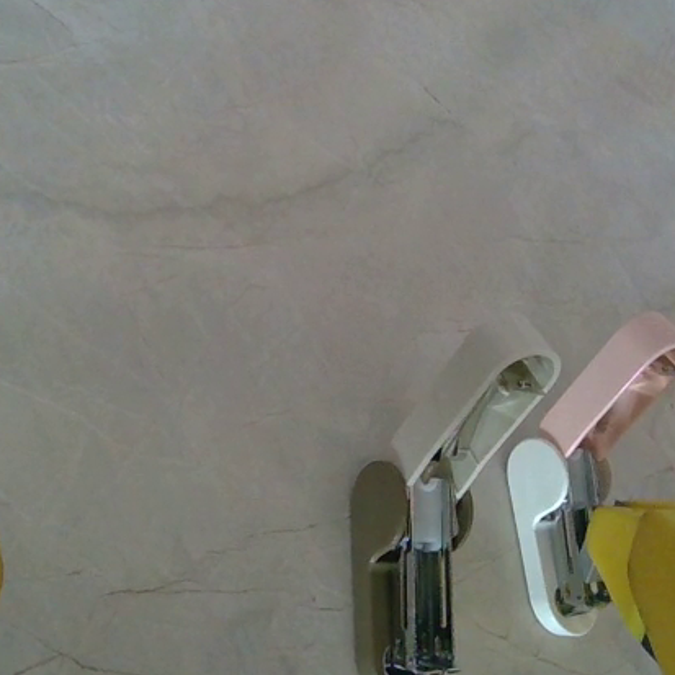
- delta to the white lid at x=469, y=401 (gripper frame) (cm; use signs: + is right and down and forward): +4.1, +2.3, +7.0
